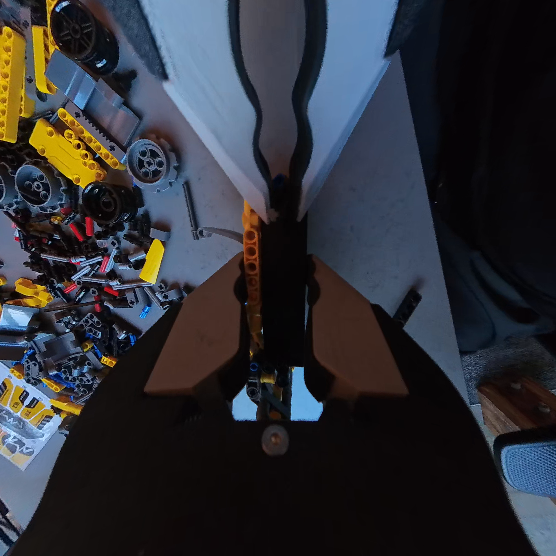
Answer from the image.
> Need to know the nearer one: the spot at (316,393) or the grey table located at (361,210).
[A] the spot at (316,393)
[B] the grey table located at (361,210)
[A]
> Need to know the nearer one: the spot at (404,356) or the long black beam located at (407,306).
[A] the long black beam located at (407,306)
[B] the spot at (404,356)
[B]
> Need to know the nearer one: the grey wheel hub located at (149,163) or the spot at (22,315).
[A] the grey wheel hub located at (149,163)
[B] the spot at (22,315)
[A]
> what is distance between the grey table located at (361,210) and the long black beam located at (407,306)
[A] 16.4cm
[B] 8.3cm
[B]
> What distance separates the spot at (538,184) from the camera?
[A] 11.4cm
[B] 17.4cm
[B]
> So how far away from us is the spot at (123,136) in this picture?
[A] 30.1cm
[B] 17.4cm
[B]
